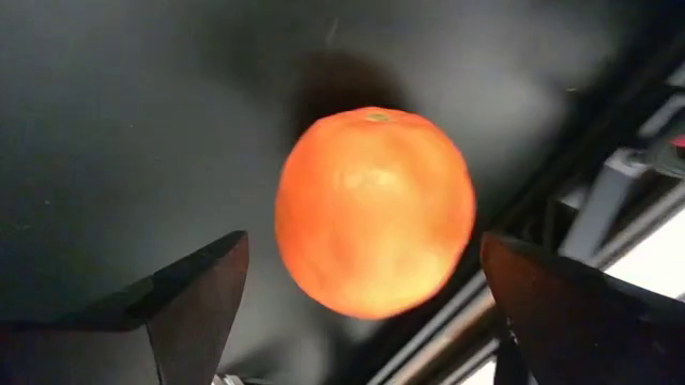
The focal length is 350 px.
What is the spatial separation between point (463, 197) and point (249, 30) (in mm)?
98

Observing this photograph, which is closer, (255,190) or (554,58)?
(554,58)

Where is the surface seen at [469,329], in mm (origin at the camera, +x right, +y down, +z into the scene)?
(96, 103, 256)

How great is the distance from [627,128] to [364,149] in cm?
13.6

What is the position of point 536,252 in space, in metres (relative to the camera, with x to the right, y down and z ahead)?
(0.049, 0.015, 0.087)

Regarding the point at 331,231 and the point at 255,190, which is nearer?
the point at 331,231

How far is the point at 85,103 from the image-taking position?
0.141 metres

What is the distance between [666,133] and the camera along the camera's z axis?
14.6 cm

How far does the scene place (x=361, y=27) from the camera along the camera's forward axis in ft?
0.433

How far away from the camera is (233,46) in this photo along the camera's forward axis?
13.2 cm

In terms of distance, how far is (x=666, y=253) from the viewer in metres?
0.208

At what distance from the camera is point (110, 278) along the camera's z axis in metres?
0.203

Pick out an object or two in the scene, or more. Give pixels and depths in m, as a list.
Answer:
- orange (375, 209): 0.103 m
- metal rail (599, 215): 0.168 m

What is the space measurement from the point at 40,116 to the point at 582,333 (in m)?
0.198

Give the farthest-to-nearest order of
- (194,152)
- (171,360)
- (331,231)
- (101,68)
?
(194,152), (101,68), (331,231), (171,360)

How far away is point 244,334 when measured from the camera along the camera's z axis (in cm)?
25.7

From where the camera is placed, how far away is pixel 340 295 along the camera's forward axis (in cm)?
11.4

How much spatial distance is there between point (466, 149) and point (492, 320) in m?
0.146
